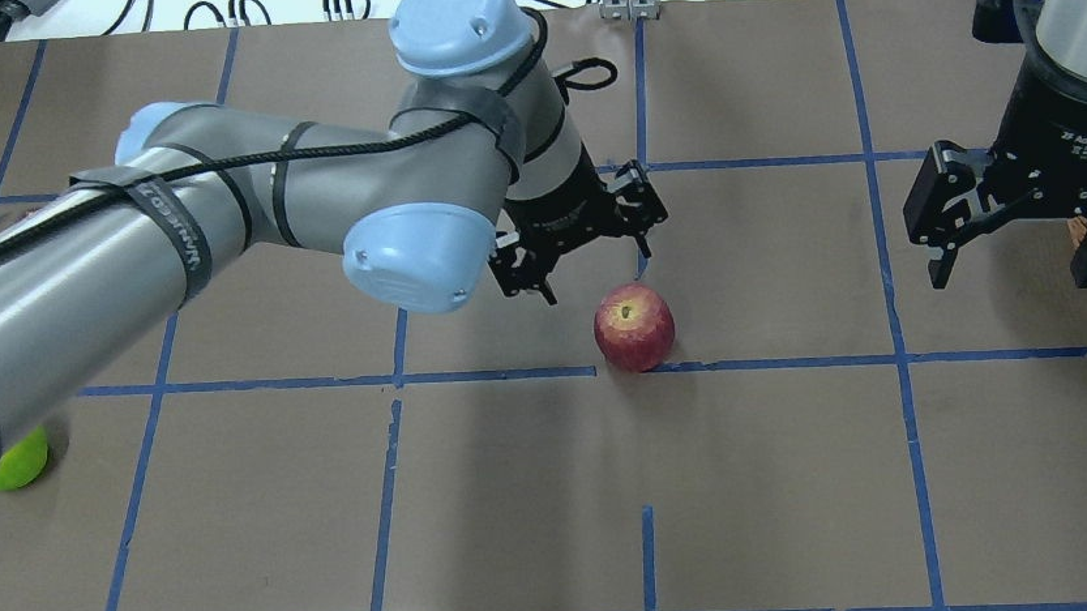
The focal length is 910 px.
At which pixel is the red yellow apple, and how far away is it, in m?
(634, 323), 0.840 m
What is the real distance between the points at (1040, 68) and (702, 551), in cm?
48.2
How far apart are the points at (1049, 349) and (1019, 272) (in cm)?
8.6
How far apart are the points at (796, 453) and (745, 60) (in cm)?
47.4
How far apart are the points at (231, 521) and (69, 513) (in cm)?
16.3
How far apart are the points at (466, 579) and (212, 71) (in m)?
0.70
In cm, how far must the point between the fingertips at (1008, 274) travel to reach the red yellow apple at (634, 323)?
34.4
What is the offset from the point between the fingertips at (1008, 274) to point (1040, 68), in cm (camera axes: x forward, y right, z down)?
-12.9, -3.8, -9.0
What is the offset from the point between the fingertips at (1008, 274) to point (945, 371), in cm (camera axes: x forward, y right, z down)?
27.1, 5.4, 6.0
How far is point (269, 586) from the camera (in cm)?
81.4
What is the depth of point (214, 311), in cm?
94.2
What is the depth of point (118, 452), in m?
0.88
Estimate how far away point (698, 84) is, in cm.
103.3
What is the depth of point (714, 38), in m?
1.05
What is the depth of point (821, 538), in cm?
80.5
